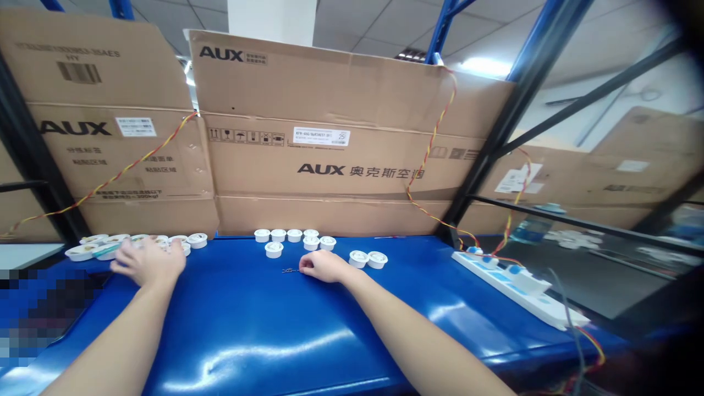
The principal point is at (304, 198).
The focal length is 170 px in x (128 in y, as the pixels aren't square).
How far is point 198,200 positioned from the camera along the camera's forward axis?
48.4cm

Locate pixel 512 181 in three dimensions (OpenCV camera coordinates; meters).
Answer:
(0.727, -0.081, 0.609)

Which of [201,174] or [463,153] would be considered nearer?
[201,174]

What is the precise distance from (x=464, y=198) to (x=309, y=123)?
0.592 m

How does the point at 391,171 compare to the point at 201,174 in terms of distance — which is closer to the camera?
the point at 201,174

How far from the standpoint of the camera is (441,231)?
64.1 centimetres

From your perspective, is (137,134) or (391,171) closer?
(137,134)

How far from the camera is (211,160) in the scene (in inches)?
17.87

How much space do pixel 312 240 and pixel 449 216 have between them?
20.31 inches

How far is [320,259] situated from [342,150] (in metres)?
0.363

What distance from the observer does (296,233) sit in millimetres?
559

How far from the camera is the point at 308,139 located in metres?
0.444

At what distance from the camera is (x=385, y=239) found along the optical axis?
0.657 metres

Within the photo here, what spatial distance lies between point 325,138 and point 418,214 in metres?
0.477

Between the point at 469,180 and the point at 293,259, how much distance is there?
0.635 m

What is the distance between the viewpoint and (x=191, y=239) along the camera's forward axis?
0.494 meters

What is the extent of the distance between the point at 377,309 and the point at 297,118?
0.529 meters

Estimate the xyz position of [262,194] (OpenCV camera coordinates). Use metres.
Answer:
(-0.120, -0.015, 0.509)

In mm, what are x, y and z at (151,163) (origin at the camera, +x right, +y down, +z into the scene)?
(-372, -113, 425)

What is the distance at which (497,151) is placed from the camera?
0.510m

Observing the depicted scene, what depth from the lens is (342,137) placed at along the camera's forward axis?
44.7 cm
